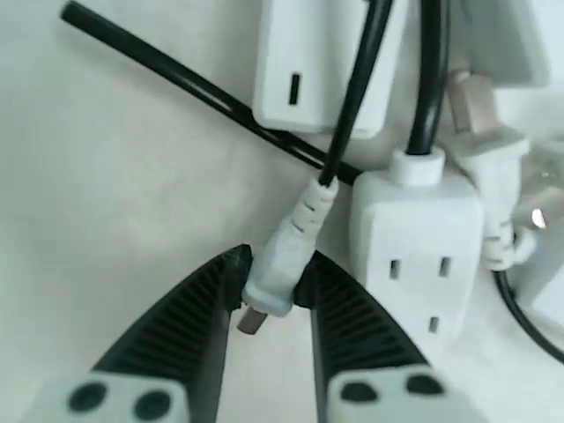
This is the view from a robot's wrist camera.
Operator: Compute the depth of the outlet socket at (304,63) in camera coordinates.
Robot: The outlet socket at (304,63) sits about 8.5 centimetres away.
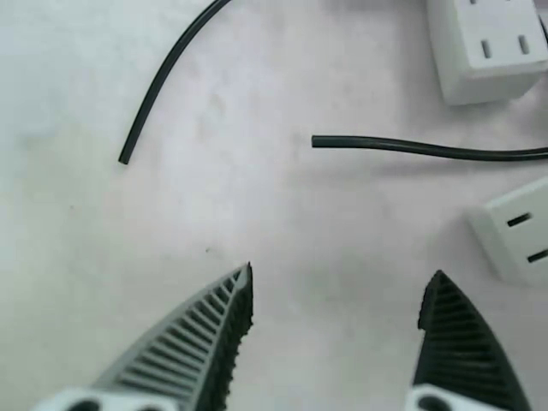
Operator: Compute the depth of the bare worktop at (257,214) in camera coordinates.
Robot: The bare worktop at (257,214) sits about 14.5 centimetres away.
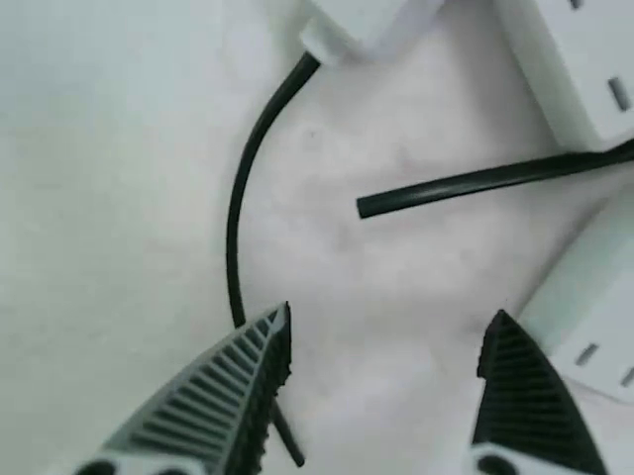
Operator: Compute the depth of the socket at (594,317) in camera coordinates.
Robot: The socket at (594,317) sits about 10.9 centimetres away.
